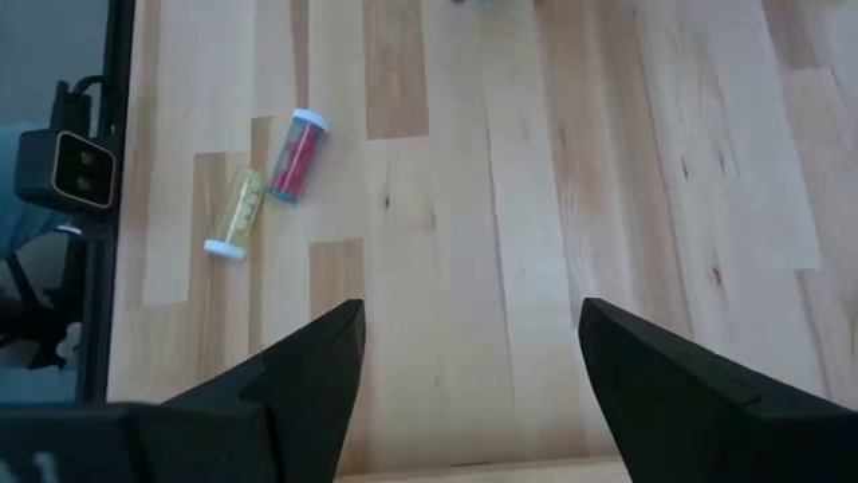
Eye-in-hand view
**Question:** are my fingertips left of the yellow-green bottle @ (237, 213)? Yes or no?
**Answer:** no

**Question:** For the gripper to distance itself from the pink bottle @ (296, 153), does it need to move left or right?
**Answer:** right

